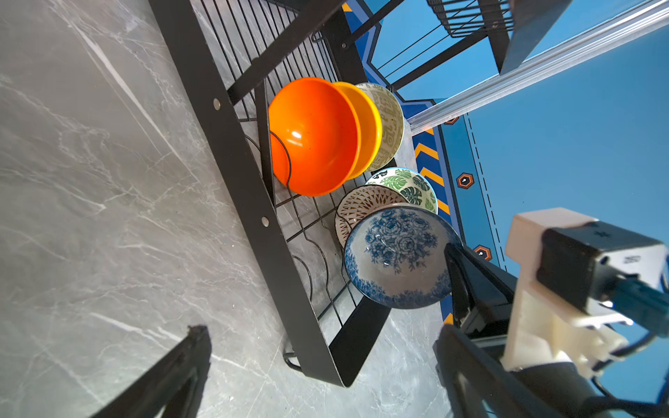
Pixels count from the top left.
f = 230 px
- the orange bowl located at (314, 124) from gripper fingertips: 217 mm
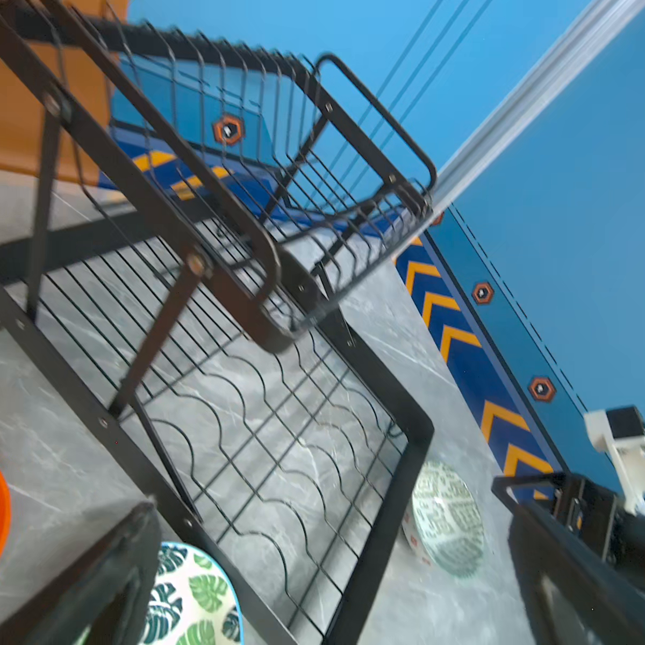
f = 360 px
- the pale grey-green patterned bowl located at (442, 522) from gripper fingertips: 448 mm
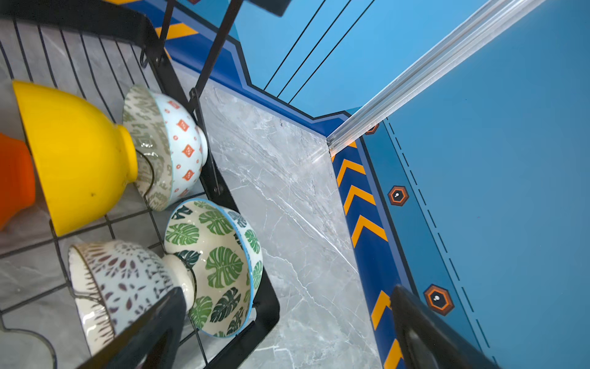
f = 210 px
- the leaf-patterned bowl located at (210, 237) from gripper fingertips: 177 mm
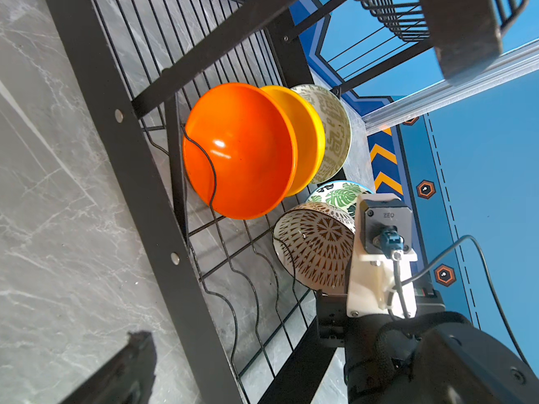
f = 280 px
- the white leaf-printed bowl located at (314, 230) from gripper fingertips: 250 mm
